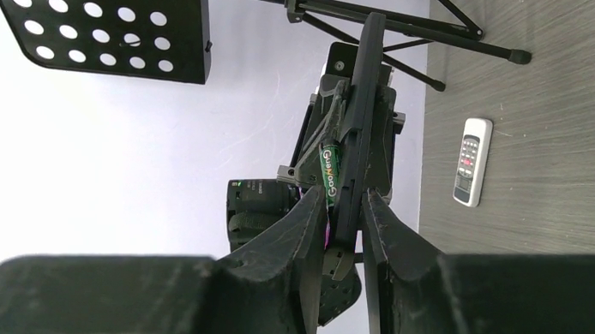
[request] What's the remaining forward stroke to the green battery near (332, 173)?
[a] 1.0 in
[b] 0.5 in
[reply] [b]
